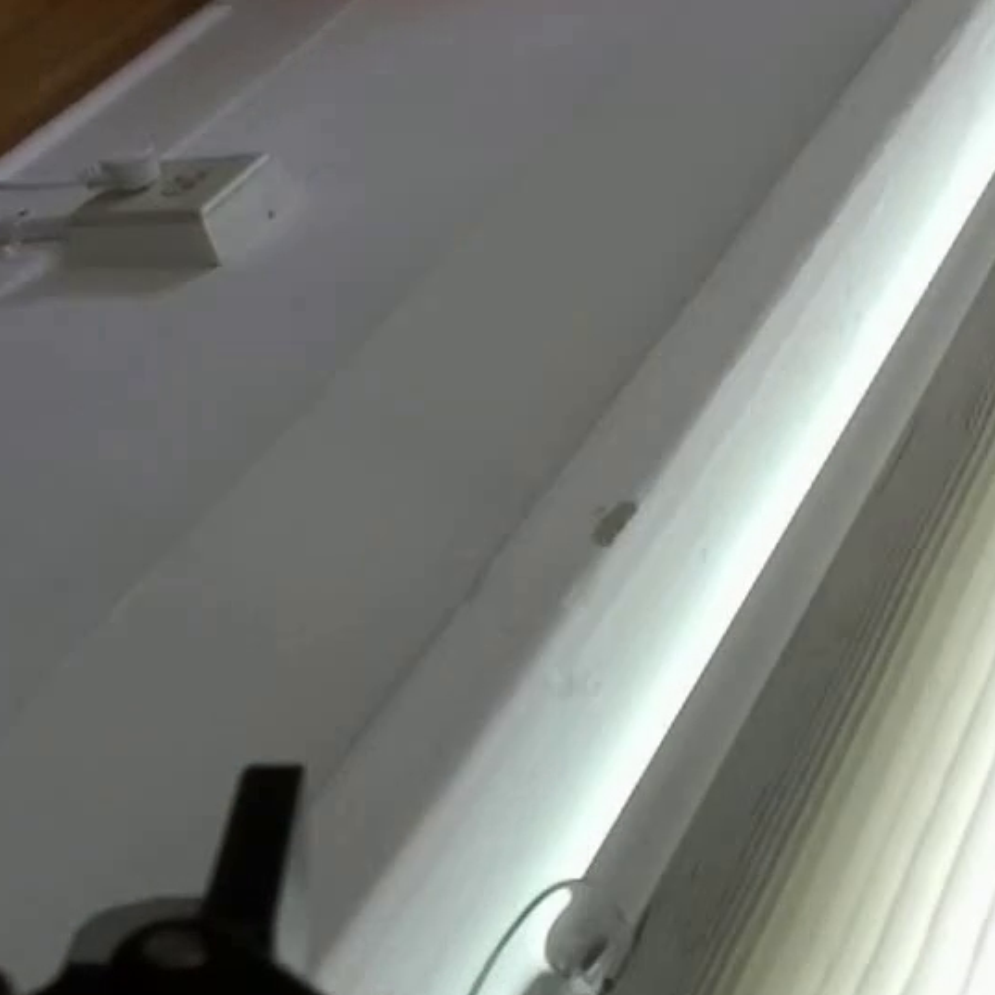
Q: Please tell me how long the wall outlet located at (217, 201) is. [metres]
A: It measures roughly 0.134 metres.
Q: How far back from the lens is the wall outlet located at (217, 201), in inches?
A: It's about 29.1 inches away.
